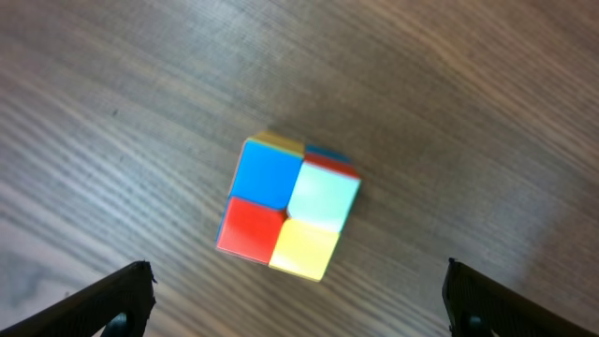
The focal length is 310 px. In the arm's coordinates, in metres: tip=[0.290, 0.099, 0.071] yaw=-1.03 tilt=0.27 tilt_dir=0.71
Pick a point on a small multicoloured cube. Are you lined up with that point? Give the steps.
Small multicoloured cube: at (296, 182)
Spot straight below the gripper: (301, 234)
Error right in the picture ~ -0.003 m
Error up in the picture ~ 0.023 m
Picture right, in the arm's axes = (cos(yaw), sin(yaw)) = (cos(-1.03), sin(-1.03)) = (0.515, -0.857)
Picture up, in the arm's axes = (-sin(yaw), cos(yaw)) = (0.857, 0.515)
Move = error right * picture right + error up * picture up = -0.003 * (0.515, -0.857) + 0.023 * (0.857, 0.515) = (0.018, 0.014) m
Target = tip + move = (0.290, 0.099) + (0.018, 0.014) = (0.308, 0.113) m
Length of the move = sqrt(0.018**2 + 0.014**2) = 0.023 m
Lined up (within 0.02 m)? 0.023 >= 0.02, so no
